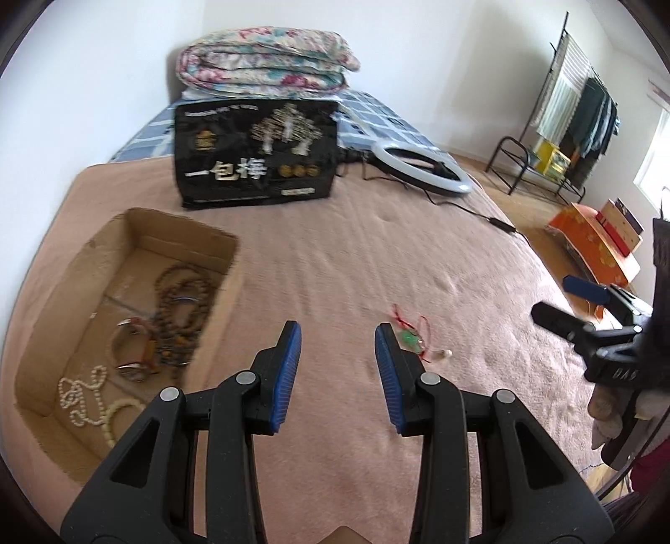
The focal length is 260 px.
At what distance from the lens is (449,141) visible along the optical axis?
1.732 meters

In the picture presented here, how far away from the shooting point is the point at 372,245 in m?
0.349

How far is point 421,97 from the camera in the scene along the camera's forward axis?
143.4 centimetres

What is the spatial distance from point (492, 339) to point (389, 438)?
18.7 centimetres

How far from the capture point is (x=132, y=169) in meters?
0.359

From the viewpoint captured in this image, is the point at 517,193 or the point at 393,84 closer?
the point at 393,84

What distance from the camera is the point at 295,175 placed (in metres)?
0.350

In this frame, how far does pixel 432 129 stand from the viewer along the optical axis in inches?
64.61

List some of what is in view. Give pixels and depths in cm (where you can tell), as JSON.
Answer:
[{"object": "bangle", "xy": [132, 349]}, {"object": "box", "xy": [125, 268], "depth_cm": 22.8}]

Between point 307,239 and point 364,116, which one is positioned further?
point 364,116

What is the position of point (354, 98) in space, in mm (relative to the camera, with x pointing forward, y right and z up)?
(1123, 92, 848)

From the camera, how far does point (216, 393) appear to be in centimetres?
6.7

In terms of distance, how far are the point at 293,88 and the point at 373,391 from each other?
1087mm

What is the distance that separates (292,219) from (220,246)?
0.135m

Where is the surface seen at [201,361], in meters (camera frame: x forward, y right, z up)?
(0.162, -0.100, -0.072)

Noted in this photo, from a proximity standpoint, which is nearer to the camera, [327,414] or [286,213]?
[327,414]

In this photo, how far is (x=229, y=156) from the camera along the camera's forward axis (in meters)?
0.306

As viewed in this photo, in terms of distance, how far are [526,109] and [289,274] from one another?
2.510 meters
